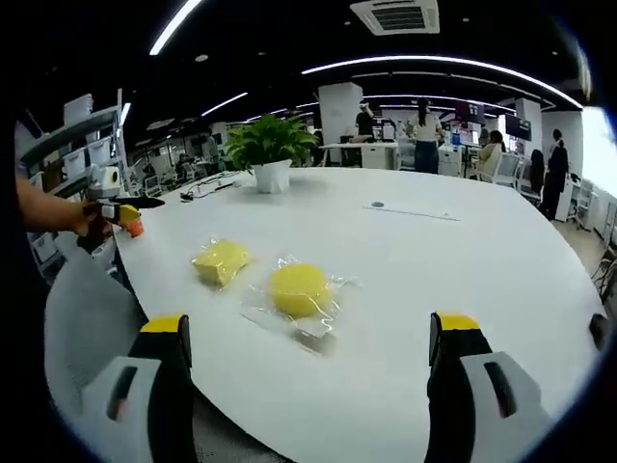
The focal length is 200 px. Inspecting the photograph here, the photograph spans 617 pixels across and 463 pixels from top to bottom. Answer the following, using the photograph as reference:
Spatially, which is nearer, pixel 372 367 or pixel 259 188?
pixel 372 367

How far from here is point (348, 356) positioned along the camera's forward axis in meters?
0.20

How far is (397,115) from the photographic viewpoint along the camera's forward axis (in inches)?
209.03

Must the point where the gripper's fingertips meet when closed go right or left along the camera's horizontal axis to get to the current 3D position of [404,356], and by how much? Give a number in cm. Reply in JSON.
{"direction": "right", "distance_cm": 9.6}

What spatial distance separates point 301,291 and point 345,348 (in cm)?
9.2

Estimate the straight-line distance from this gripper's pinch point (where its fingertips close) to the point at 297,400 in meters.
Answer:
0.12

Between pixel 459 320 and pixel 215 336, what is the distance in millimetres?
279

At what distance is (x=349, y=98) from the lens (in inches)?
193.94

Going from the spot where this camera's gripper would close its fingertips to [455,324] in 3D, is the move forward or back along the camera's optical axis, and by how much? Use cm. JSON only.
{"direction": "back", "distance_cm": 5.3}

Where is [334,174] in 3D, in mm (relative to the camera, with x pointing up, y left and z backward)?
(281, -125, -1034)

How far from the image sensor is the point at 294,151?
2.394ft

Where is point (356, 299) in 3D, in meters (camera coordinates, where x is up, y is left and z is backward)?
(-0.103, -0.066, -0.275)

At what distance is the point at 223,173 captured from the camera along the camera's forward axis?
5.670 ft

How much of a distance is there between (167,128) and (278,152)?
633.1 cm

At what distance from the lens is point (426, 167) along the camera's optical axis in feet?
7.86

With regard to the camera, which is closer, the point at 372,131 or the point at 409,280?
the point at 409,280

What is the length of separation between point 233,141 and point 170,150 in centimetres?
604.7

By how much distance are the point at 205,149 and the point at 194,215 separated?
5769 millimetres

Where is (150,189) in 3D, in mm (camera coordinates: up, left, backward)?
(957, 3991, -3871)

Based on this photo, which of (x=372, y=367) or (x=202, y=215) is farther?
(x=202, y=215)

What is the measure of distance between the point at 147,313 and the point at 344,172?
1042mm

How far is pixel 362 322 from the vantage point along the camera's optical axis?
9.27 inches

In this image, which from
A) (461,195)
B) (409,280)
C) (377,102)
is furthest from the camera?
(377,102)

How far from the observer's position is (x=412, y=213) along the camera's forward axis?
0.51 meters

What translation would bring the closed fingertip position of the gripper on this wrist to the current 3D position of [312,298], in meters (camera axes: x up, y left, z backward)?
(-0.034, 0.008, -0.119)

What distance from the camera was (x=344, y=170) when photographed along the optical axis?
44.04 inches

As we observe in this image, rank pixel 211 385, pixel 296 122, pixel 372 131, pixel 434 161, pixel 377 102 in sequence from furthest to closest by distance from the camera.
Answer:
pixel 377 102
pixel 372 131
pixel 434 161
pixel 296 122
pixel 211 385
